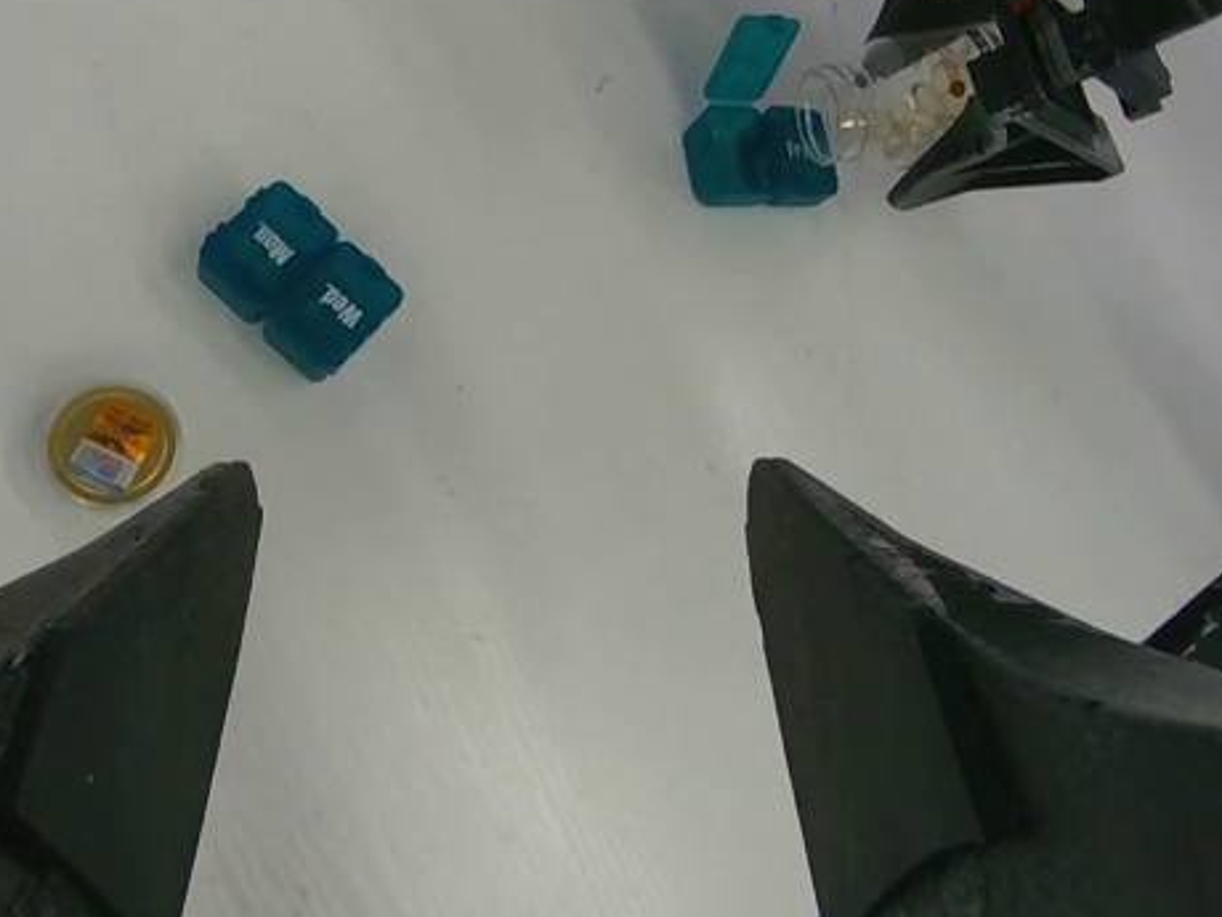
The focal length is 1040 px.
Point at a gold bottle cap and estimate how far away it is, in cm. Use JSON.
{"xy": [115, 434], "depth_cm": 30.3}
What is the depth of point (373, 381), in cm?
35.1
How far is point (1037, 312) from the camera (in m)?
0.468
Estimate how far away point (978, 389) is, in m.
0.443
